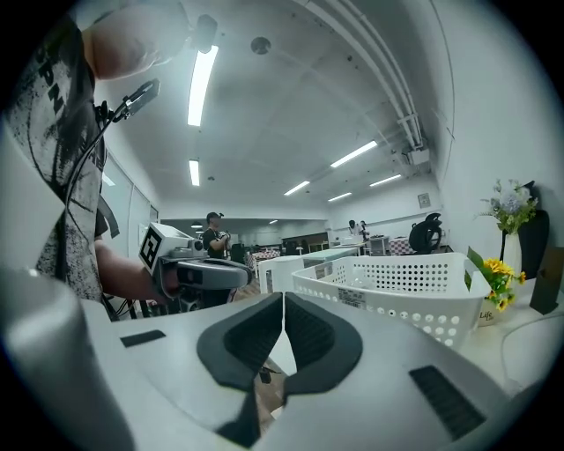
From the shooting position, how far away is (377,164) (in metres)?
4.119

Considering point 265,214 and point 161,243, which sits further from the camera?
point 265,214

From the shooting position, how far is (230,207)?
5.059 m

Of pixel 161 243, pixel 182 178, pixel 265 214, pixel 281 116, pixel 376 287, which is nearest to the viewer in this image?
pixel 161 243

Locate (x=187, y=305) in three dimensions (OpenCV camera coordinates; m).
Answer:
(-0.144, 0.117, 0.160)

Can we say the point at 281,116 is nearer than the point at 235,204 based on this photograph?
Yes

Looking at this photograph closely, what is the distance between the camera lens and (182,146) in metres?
2.696

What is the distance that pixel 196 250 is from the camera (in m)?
0.213

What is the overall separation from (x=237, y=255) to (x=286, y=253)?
1836 millimetres

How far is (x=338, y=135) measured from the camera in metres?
3.016

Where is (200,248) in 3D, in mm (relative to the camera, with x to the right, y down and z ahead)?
(-153, 39, 224)

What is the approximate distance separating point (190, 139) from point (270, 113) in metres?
2.033

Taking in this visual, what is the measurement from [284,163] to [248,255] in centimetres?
345.9

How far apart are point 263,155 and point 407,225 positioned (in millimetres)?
6272

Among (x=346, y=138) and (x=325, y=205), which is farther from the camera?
(x=325, y=205)

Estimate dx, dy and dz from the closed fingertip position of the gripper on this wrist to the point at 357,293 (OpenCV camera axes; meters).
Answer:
(0.120, 0.048, 0.070)

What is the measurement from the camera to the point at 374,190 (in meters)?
5.278

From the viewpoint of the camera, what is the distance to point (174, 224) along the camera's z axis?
469.1 cm

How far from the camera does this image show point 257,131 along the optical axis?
2816mm

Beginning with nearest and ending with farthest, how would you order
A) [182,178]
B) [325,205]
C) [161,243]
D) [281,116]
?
[161,243], [281,116], [182,178], [325,205]

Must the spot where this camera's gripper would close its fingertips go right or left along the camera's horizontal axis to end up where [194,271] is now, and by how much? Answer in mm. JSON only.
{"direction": "left", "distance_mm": 111}

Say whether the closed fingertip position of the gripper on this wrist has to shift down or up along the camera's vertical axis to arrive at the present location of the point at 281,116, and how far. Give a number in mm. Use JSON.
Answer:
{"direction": "up", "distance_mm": 2485}

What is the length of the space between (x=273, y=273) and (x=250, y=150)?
3.897m

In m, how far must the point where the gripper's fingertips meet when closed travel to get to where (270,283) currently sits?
0.443

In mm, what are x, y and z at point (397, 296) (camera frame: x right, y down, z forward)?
(145, 87, 127)

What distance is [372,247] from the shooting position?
5.551 m

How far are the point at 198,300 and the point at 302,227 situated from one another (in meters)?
6.546
